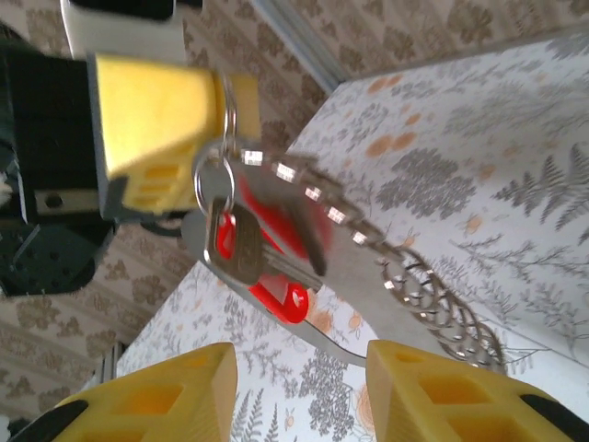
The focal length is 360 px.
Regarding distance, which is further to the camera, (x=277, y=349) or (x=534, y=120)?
(x=277, y=349)

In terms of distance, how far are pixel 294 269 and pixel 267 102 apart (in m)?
0.71

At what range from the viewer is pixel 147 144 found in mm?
97

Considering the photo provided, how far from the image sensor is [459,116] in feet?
1.33

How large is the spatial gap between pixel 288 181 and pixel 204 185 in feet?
0.09

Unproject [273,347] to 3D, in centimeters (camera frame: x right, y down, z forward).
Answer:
(-2.5, 13.7, 38.7)

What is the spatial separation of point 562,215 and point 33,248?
1.166 feet

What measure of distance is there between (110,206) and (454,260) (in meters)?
0.26

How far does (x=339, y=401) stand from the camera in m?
0.29

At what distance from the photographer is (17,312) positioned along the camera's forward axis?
654mm

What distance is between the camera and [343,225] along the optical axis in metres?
0.09

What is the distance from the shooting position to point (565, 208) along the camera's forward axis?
257mm

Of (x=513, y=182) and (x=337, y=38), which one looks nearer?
(x=513, y=182)

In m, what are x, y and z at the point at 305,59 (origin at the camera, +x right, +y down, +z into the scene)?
(0.017, -0.347, 0.771)

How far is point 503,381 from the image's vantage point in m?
0.07

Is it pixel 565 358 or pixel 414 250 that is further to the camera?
pixel 414 250

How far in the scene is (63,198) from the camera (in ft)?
0.48
